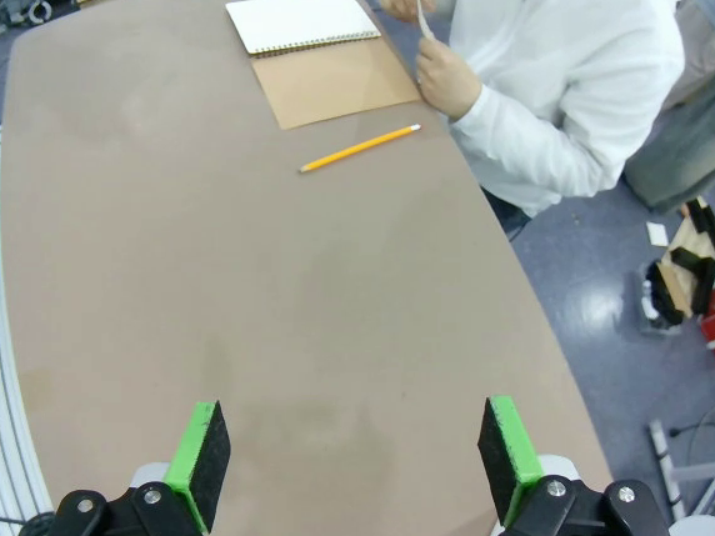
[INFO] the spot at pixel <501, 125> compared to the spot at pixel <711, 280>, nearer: the spot at pixel <501, 125>
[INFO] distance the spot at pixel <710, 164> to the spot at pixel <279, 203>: 1.83m
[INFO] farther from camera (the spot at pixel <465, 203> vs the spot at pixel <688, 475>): the spot at pixel <688, 475>
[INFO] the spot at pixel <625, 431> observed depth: 1.47m
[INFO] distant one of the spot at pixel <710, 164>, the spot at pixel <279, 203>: the spot at pixel <710, 164>
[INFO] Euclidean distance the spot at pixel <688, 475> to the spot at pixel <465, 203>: 1.63m
